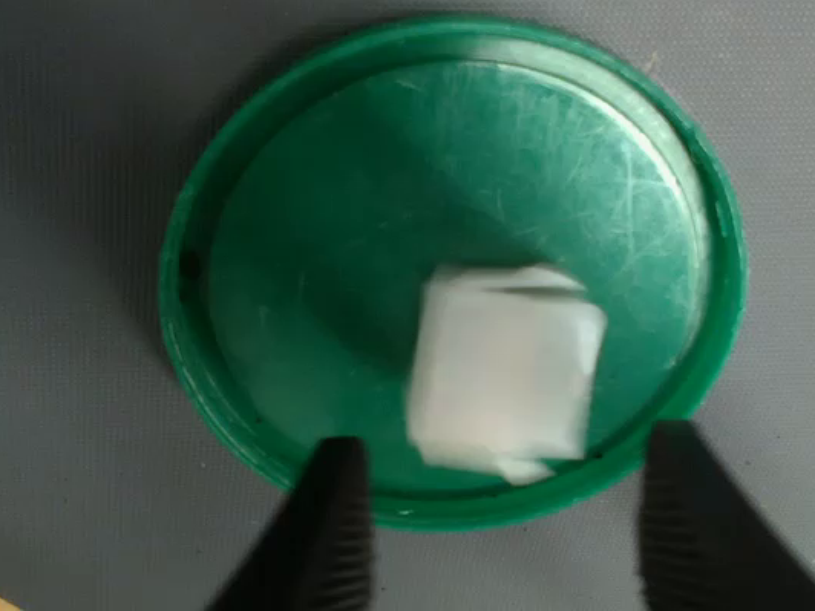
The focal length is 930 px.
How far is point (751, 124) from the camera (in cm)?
13.8
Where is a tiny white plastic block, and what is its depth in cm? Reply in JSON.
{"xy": [503, 365], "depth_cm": 14.4}
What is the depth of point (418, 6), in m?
0.126
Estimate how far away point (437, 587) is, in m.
0.126
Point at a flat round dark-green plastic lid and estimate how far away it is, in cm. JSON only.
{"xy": [278, 137], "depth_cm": 12.9}
